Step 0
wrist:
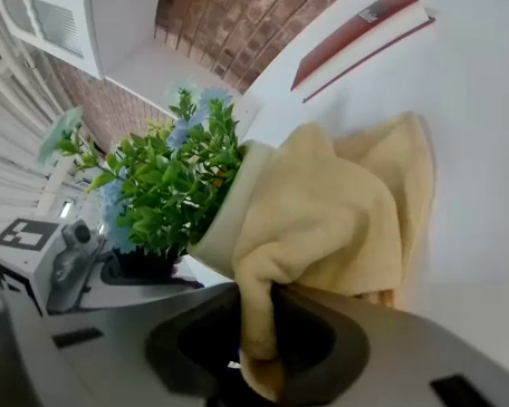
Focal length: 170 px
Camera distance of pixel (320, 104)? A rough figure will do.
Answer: approx. 23 cm
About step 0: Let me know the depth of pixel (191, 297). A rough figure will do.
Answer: approx. 8 cm
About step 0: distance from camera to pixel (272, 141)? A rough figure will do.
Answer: approx. 32 cm
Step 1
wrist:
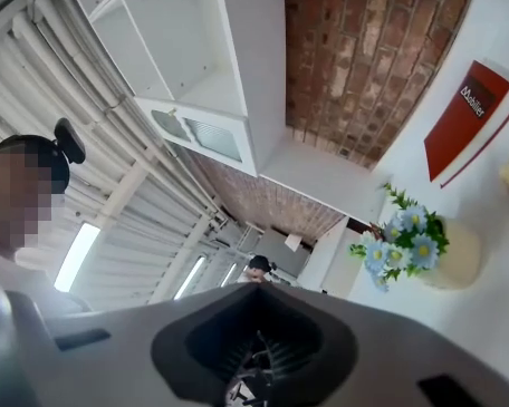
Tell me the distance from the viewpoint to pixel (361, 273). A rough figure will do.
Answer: approx. 49 cm
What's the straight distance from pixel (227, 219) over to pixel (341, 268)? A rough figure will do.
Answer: approx. 289 cm
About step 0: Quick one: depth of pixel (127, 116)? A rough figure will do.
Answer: approx. 114 cm
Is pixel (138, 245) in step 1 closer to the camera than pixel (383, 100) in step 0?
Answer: nope
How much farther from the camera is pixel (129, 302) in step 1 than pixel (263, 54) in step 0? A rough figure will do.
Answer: 196 cm
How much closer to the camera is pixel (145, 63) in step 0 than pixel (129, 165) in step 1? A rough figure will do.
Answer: 123 cm
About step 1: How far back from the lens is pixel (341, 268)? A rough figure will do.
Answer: approx. 102 cm
